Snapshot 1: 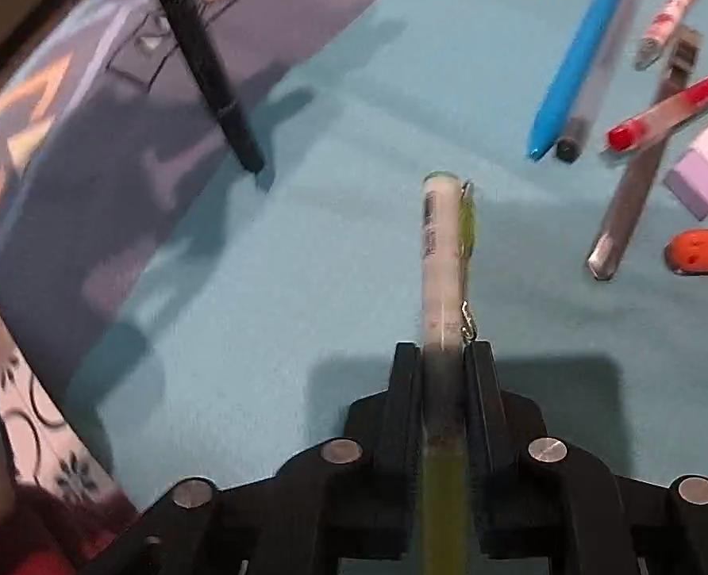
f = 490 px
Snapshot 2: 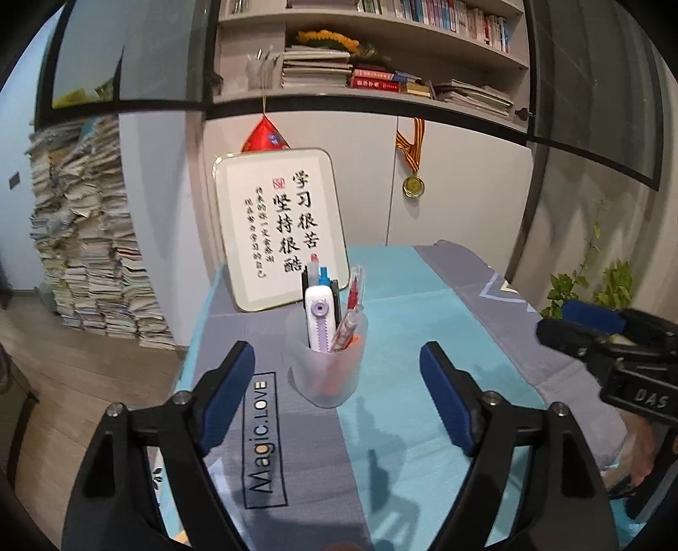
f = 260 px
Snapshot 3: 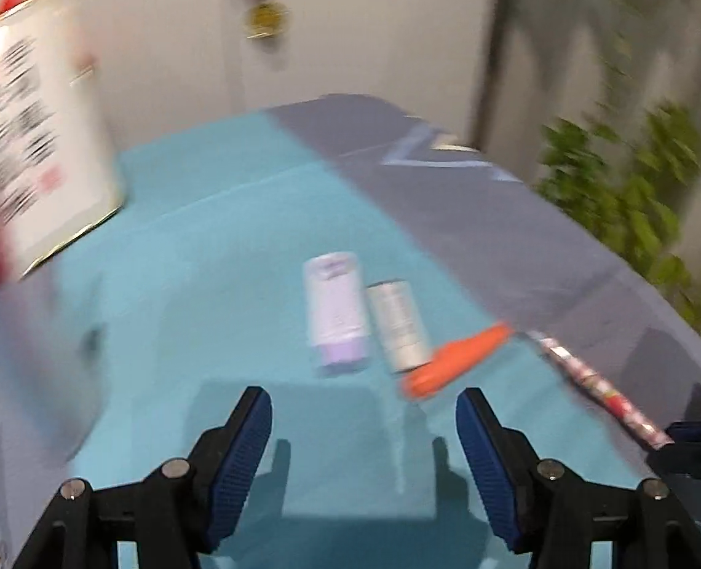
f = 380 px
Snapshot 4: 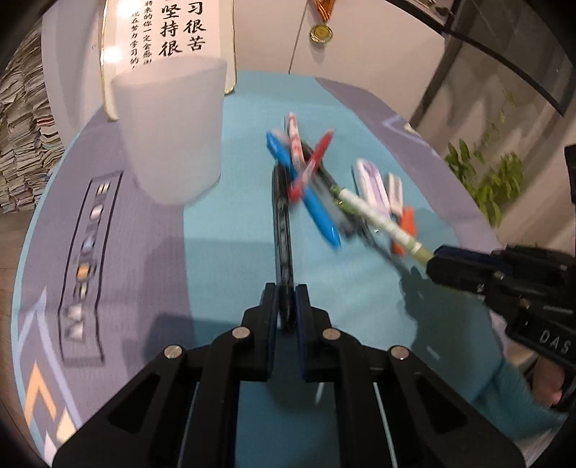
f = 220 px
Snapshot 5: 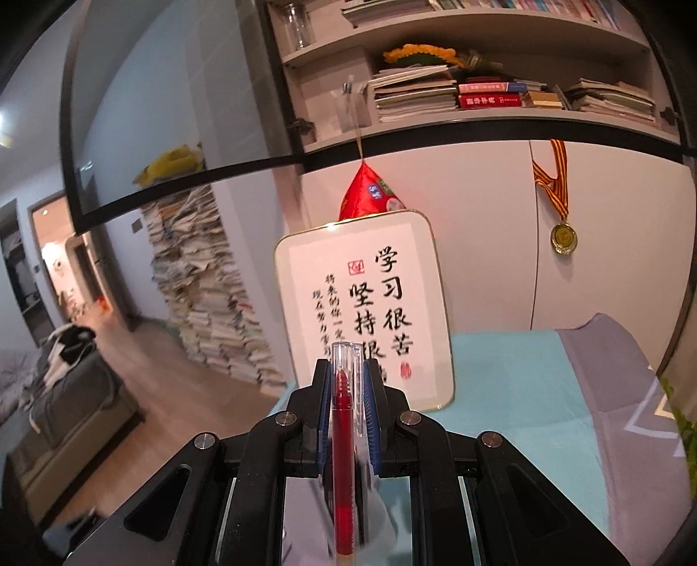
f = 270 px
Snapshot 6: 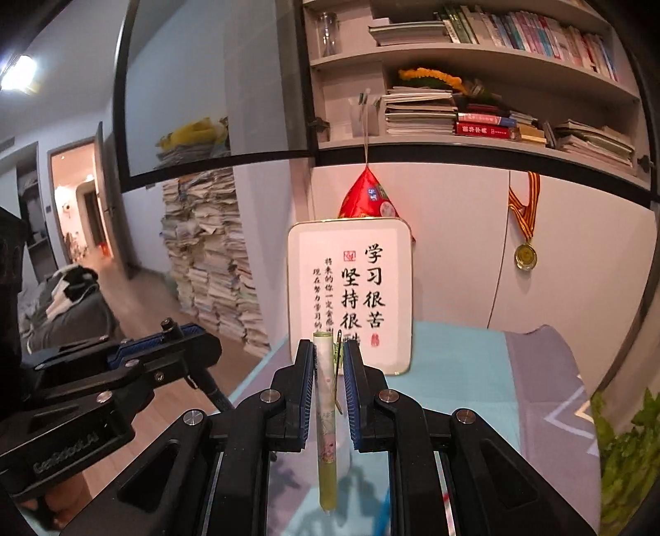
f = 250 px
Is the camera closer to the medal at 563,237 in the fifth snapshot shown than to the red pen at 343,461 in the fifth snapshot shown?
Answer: No
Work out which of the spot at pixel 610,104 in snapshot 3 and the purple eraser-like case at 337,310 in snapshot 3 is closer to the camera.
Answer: The purple eraser-like case at 337,310 in snapshot 3
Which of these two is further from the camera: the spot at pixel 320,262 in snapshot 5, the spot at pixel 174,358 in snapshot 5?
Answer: The spot at pixel 174,358 in snapshot 5
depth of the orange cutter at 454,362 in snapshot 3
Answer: Approx. 18.0 cm
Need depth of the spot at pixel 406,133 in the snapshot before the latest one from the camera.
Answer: Approx. 47.0 cm
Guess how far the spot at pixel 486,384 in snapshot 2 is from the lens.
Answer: Approx. 27.0 cm
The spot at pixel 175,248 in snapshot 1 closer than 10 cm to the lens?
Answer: No
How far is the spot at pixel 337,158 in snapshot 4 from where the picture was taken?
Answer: Approx. 22.2 cm
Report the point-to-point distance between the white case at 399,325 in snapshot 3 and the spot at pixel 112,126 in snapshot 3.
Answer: Approx. 58.5 cm
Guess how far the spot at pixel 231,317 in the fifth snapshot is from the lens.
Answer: Approx. 104.4 cm
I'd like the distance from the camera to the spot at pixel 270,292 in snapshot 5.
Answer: Approx. 73.0 cm
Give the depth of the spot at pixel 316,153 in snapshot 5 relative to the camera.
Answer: Approx. 57.1 cm
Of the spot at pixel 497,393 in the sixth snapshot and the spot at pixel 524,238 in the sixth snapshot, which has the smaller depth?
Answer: The spot at pixel 497,393 in the sixth snapshot
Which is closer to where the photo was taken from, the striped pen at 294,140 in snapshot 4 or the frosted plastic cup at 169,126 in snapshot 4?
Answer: The frosted plastic cup
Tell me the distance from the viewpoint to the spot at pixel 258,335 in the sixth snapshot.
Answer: Approx. 115.7 cm
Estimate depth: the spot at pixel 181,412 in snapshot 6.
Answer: Approx. 86.3 cm
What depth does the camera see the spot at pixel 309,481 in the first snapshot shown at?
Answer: Approx. 7.7 cm
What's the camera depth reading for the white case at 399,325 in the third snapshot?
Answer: Approx. 19.8 cm
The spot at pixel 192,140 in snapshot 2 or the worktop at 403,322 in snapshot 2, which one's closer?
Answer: The worktop at 403,322 in snapshot 2
